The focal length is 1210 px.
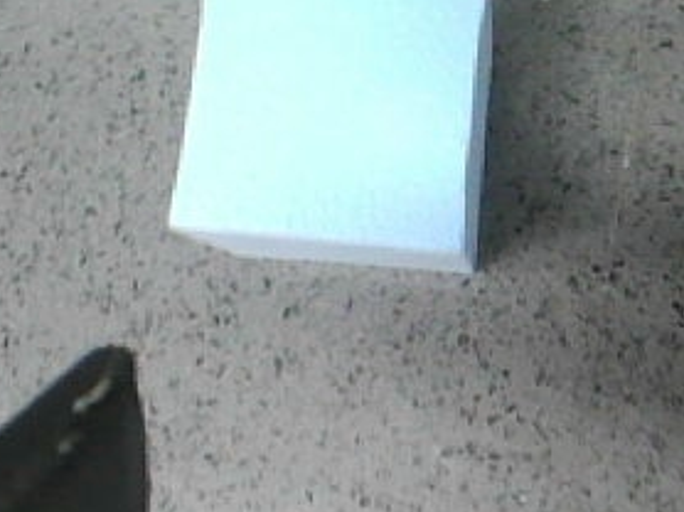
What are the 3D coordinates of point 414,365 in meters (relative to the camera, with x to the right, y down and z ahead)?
(0.018, 0.026, 0.300)

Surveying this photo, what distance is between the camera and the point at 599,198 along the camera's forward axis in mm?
298

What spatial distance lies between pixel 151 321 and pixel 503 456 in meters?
0.092

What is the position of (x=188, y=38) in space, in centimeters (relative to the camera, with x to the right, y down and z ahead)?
(-4.0, -5.7, 31.7)

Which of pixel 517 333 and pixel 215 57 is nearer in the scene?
pixel 215 57

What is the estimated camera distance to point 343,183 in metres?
0.245

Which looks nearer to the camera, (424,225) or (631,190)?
(424,225)

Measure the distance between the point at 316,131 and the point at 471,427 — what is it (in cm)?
9.0

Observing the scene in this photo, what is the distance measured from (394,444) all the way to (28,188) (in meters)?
0.113

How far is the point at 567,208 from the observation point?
0.299 metres

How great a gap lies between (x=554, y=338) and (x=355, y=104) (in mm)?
86

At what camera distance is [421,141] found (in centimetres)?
24.4

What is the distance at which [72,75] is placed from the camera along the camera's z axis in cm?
32.0

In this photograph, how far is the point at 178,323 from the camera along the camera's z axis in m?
0.310

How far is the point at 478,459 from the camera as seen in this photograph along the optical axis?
0.971 ft

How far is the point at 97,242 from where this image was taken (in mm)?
314

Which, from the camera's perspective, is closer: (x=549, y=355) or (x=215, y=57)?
(x=215, y=57)

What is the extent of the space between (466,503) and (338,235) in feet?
0.282

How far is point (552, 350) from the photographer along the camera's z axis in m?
0.296

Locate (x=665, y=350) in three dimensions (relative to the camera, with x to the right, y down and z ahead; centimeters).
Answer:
(7.8, 2.3, 29.2)

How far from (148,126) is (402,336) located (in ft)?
0.277
